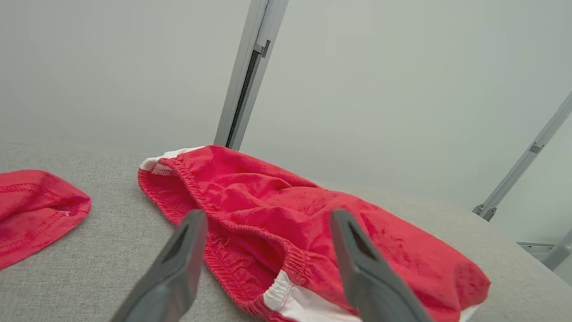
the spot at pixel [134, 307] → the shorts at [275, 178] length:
10.6in
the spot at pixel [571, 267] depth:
39.9in
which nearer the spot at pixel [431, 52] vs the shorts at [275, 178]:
the shorts at [275, 178]
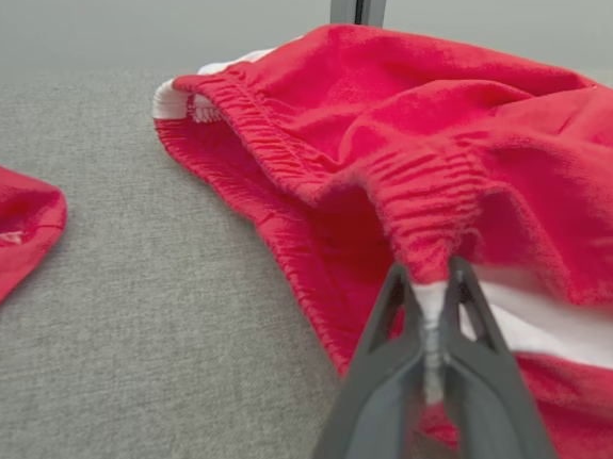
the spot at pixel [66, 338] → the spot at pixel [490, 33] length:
25.3in
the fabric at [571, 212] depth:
4.8in
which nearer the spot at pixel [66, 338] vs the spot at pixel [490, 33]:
the spot at pixel [66, 338]
